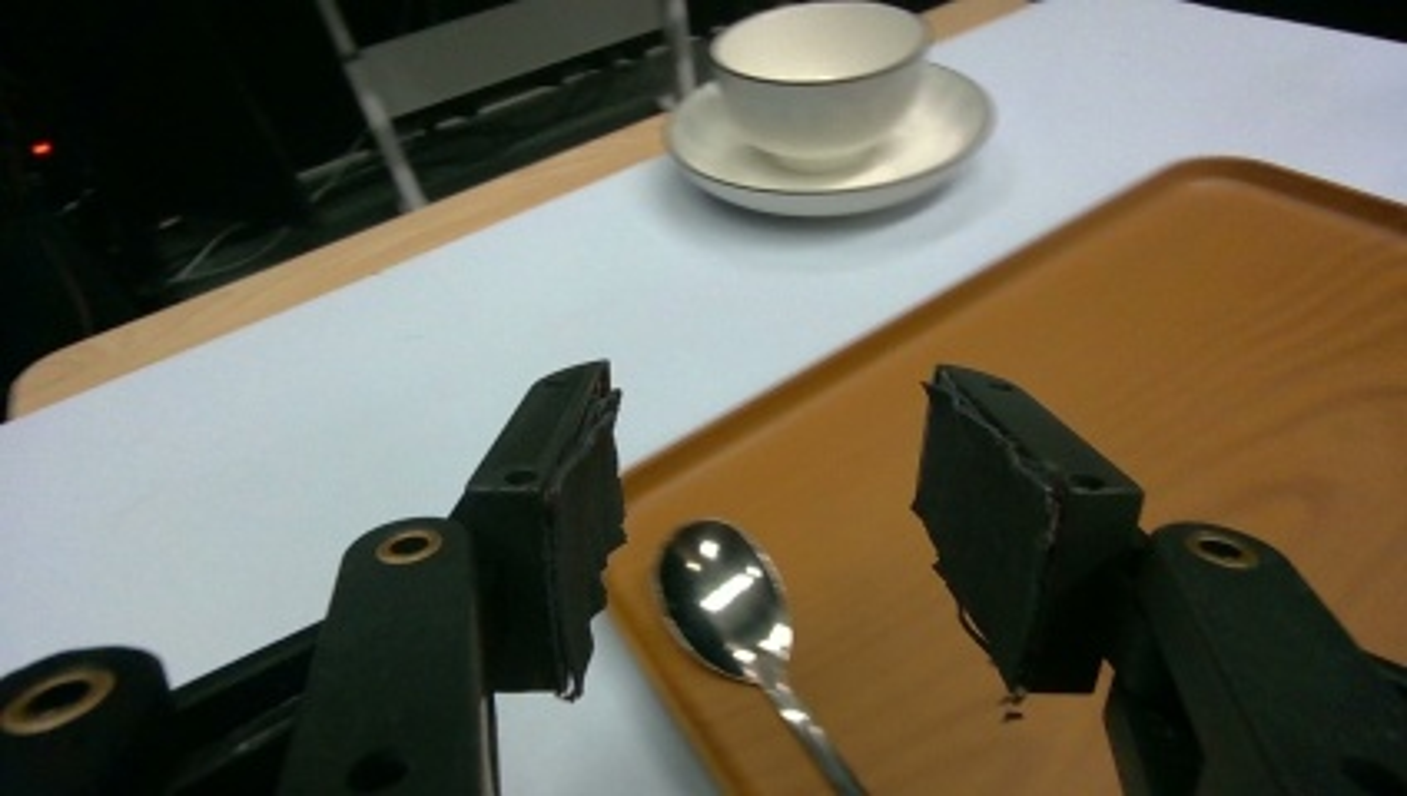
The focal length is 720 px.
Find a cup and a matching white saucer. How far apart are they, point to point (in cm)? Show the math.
Cup: pixel (817, 61), depth ≈ 42.4 cm
Matching white saucer: pixel (940, 134), depth ≈ 40.8 cm
Difference across the image ≈ 8.3 cm
Depth difference = 42.4 - 40.8 = 1.6 cm
Straight-line distance = √(difference across the image² + depth difference²) = √(8.3² + 1.6²) = 8.5 cm
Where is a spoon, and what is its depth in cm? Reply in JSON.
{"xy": [721, 582], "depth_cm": 23.0}
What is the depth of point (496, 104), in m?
2.153
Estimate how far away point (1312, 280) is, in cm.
30.4
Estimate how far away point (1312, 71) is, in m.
0.439
